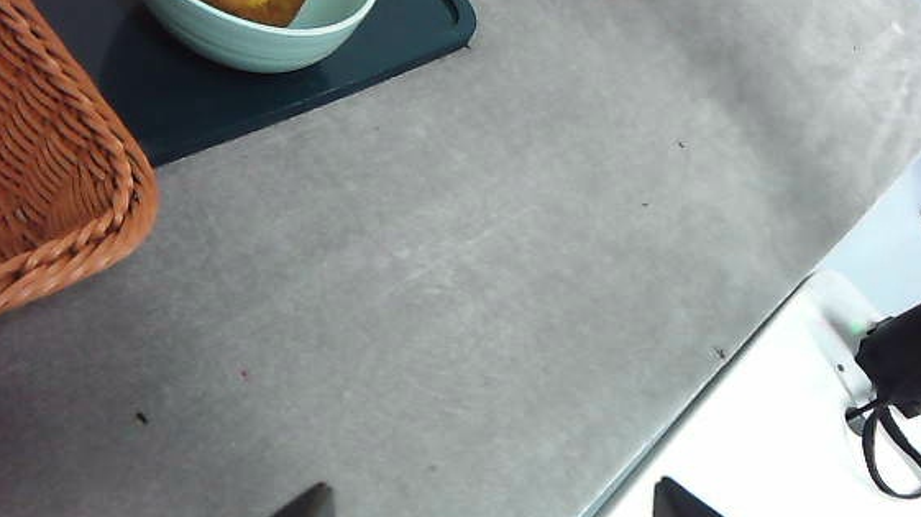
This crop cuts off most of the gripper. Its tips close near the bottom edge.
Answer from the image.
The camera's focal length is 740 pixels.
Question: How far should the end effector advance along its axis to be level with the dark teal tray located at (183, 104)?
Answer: Approx. 27 cm.

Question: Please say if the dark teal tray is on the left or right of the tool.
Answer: Left.

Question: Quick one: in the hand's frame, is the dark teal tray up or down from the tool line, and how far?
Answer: Up 4 cm.

